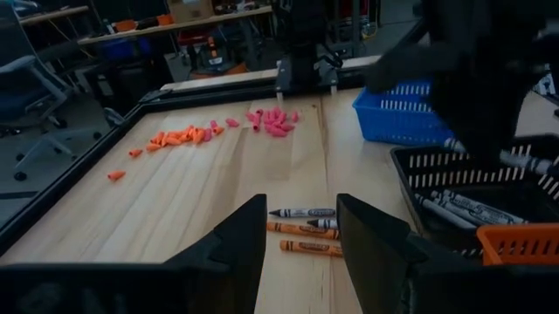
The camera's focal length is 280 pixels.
After exchanging the two side halves of this picture, would the left half contain the white-and-black crayon at (449,214)? Format: JSON
=> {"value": "yes"}
After flipping this image so top swaps with bottom, is the white-and-black crayon at (449,214) on the left or right? Format: JSON
=> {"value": "right"}
